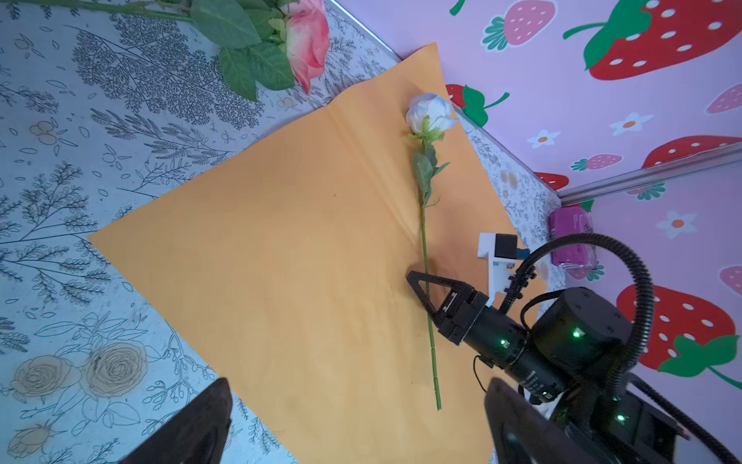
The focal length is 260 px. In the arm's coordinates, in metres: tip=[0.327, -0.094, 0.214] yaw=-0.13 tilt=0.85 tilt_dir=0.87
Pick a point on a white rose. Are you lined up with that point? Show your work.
White rose: at (429, 107)
Going straight down, the gripper lands at: (250, 338)
Gap right in the picture ≈ 0.214 m
Gap up in the picture ≈ 0.297 m
Picture right, in the arm's axes = (cos(yaw), sin(yaw)) = (cos(-0.13), sin(-0.13)) = (0.992, -0.130)
Picture up, in the arm's axes = (-sin(yaw), cos(yaw)) = (0.130, 0.992)
Move = gap right × picture right + gap up × picture up = 0.214 × (0.992, -0.130) + 0.297 × (0.130, 0.992) = (0.251, 0.267) m
Goal = tip + move = (0.327, -0.094) + (0.251, 0.267) = (0.578, 0.173) m
Length of the move = √(0.251² + 0.267²) = 0.366 m
Lined up (within 0.02 m)? 0.366 ≥ 0.02, so no
